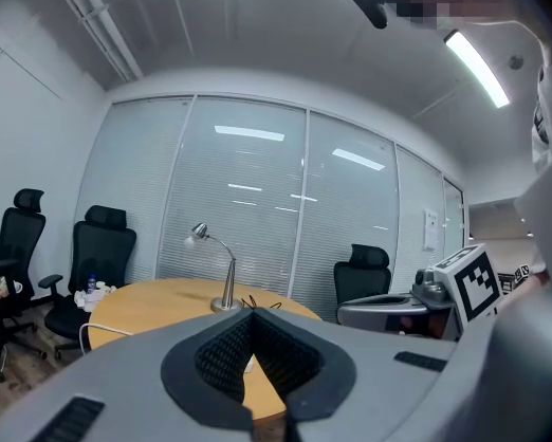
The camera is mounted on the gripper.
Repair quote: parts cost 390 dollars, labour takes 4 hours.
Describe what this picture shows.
A wide-angle view past a dark gripper shows a desk lamp on a round wooden table, with black office chairs around it and a glass partition with blinds behind.
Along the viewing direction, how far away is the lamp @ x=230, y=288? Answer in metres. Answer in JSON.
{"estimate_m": 0.6}
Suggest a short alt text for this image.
Gripper facing a desk lamp on a table
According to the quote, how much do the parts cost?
The parts cost 390 dollars.
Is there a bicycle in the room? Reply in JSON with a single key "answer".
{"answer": "no"}
